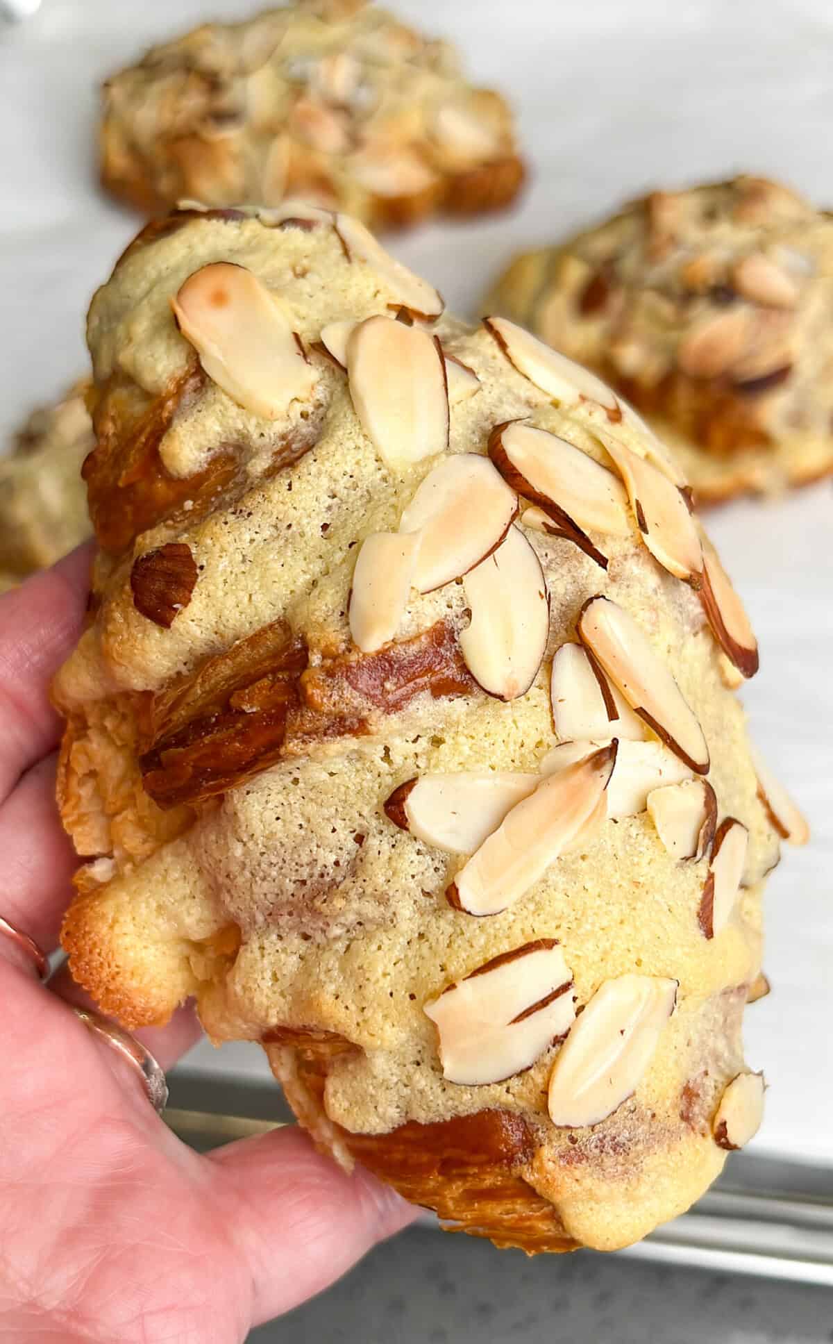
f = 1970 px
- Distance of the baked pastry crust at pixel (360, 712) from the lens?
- Looks like 21.9 centimetres.
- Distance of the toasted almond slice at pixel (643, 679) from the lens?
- Looks like 22.6 centimetres.
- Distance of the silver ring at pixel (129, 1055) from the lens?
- Looks like 27.3 centimetres.
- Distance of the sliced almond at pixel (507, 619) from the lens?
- Looks like 22.2 centimetres.
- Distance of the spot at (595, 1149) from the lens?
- Looks like 22.4 centimetres.
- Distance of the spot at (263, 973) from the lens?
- Looks like 23.0 centimetres.
